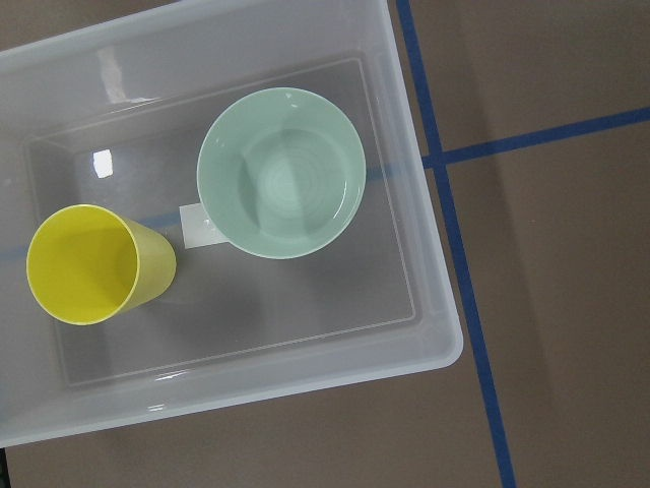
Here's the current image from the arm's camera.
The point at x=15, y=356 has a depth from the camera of 357mm.
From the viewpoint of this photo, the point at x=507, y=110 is 361mm away.
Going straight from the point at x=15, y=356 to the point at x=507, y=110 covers 418mm.
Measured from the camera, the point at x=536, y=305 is 351mm away.
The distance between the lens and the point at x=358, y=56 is 373mm.
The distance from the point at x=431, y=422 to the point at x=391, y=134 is 216mm.
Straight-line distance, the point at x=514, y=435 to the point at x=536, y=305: 97mm.
